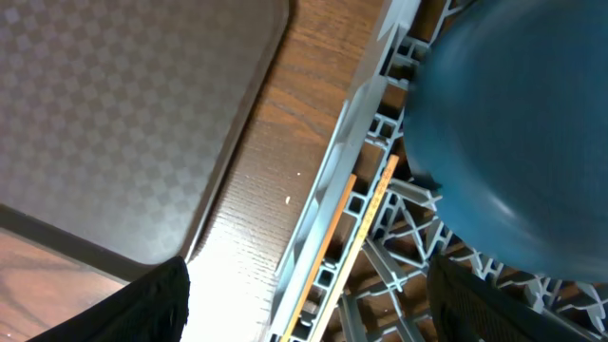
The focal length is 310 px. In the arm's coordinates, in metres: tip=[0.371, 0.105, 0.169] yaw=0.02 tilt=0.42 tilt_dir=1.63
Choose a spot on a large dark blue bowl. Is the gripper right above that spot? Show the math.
Large dark blue bowl: pixel (507, 122)
Where the gripper would land: (305, 219)
Gap right in the image ≈ 0.111 m
Gap up in the image ≈ 0.060 m
Image right, in the arm's axes = (cos(yaw), sin(yaw)) = (cos(0.02), sin(0.02)) = (1.000, 0.020)
Image up, in the arm's axes = (-sin(yaw), cos(yaw)) = (-0.020, 1.000)
Move = gap right × image right + gap up × image up = 0.111 × (1.000, 0.020) + 0.060 × (-0.020, 1.000) = (0.110, 0.062) m
New position = tip + move = (0.371, 0.105) + (0.110, 0.062) = (0.481, 0.167) m
Length of the move = √(0.110² + 0.062²) = 0.126 m
Lined up (within 0.02 m)? 0.126 ≥ 0.02, so no
